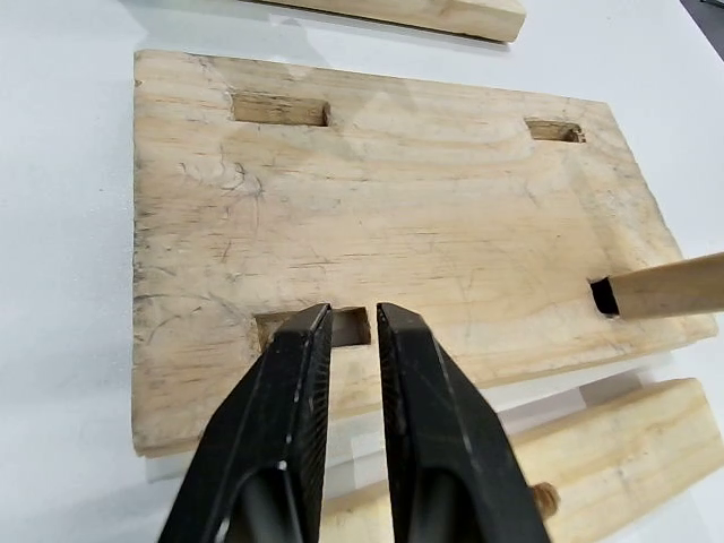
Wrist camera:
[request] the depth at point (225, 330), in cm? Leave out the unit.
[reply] 10.9
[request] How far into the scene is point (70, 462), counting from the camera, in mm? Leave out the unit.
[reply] 106
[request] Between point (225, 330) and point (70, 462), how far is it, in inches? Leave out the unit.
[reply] 2.4
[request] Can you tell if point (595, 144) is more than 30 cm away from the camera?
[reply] No
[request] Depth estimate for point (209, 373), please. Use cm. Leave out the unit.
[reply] 10.3
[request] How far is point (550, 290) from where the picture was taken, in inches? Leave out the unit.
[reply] 5.8
